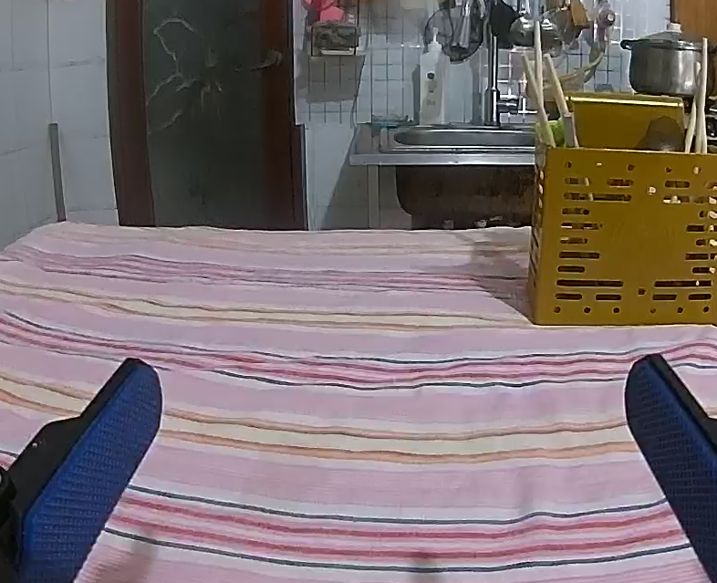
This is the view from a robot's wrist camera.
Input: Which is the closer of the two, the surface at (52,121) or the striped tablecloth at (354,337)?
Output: the striped tablecloth at (354,337)
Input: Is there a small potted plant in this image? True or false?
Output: false
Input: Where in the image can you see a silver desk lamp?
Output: No silver desk lamp in view, so I can't say.
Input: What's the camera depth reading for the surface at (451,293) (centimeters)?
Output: 44.8cm
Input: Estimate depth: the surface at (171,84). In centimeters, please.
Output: 165.6cm
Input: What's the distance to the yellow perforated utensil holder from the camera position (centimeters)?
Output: 36.4cm
